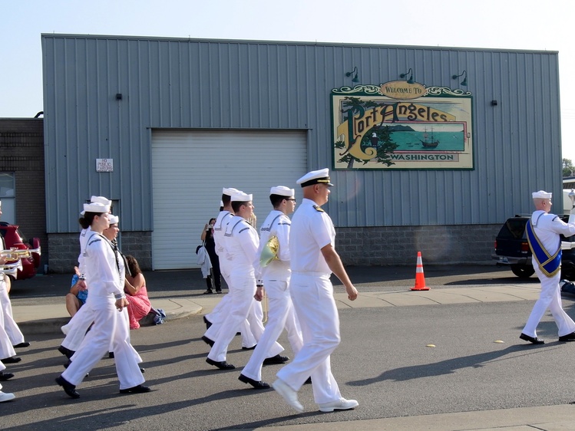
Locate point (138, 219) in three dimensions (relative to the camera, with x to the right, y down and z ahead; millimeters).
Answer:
(-4464, 126, 22752)

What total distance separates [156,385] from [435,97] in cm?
1938

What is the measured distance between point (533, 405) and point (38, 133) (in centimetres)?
1944

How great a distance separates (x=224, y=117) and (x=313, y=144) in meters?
2.96

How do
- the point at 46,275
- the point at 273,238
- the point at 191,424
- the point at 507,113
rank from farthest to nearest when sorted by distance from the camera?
the point at 507,113, the point at 46,275, the point at 273,238, the point at 191,424

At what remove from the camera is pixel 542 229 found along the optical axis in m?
9.82

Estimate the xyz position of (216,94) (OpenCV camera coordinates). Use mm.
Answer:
(-2178, -3728, 23415)

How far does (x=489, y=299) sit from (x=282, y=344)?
5.69m

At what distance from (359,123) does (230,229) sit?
16.6 m

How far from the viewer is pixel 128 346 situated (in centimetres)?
710

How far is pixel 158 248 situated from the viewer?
908 inches

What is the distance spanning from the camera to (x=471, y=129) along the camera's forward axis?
25394 mm

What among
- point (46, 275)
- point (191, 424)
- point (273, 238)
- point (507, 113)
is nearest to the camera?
point (191, 424)

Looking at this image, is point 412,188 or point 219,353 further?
point 412,188

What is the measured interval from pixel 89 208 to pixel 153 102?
53.6 ft

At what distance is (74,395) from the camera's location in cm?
702

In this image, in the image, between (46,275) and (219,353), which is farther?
(46,275)

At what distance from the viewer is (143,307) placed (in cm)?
1035

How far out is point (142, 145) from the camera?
2285 cm

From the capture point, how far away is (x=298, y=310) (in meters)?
6.27

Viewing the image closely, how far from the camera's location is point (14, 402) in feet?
23.0

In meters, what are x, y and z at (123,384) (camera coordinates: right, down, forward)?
(-1.54, 1.60, 7.17)

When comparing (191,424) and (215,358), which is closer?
(191,424)
